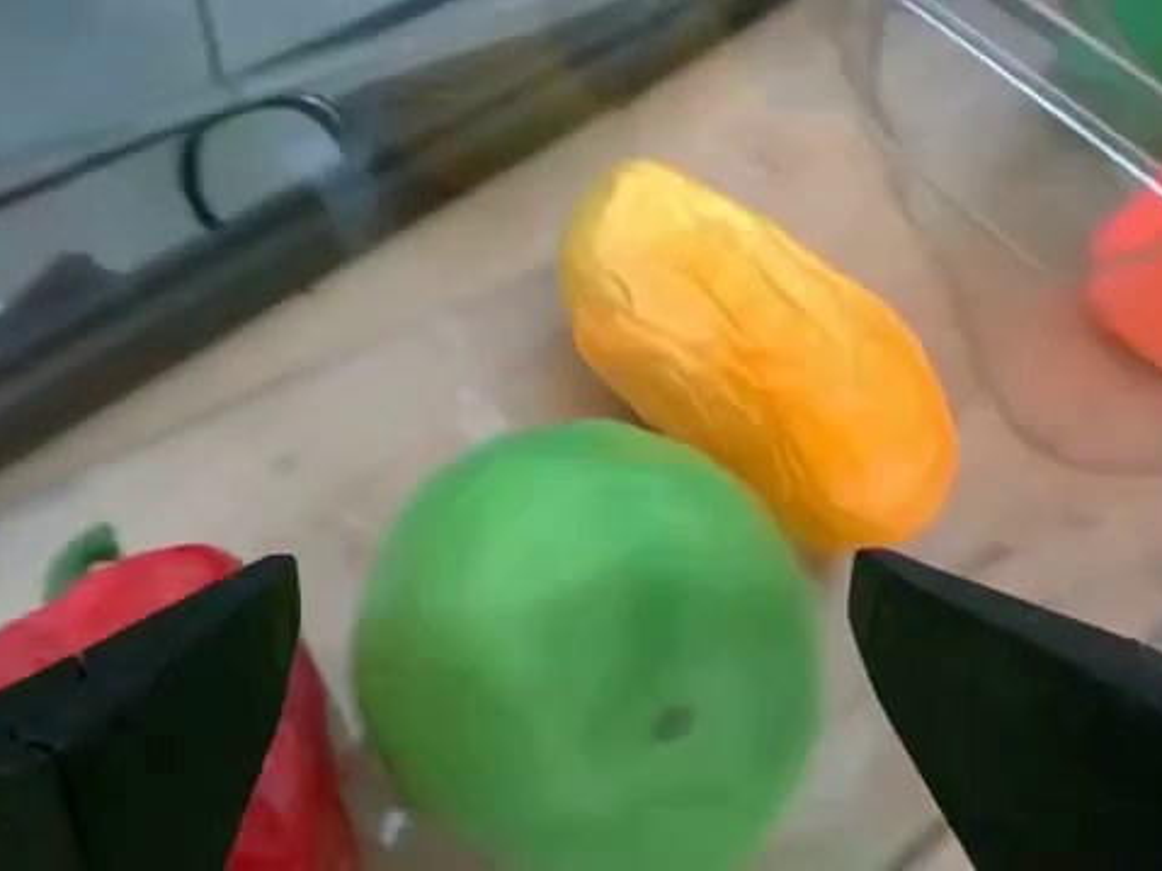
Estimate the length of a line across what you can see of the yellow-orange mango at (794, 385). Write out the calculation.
Actual size ~ 10.8 cm
Endpoints: (575, 208), (943, 505)
Size in the image = sqrt((943 - 575)**2 + (505 - 208)**2) = 473 px
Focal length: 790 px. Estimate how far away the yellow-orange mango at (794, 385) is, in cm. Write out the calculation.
Distance from the camera = focal length * actual size / size in the image = 790 * 10.8 / 473 = 18.0 cm
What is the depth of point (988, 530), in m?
0.21
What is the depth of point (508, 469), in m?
0.12
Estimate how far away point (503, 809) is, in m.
0.11
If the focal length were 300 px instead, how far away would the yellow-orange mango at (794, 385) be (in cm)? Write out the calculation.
Distance from the camera = focal length * actual size / size in the image = 300 * 10.8 / 473 = 6.8 cm
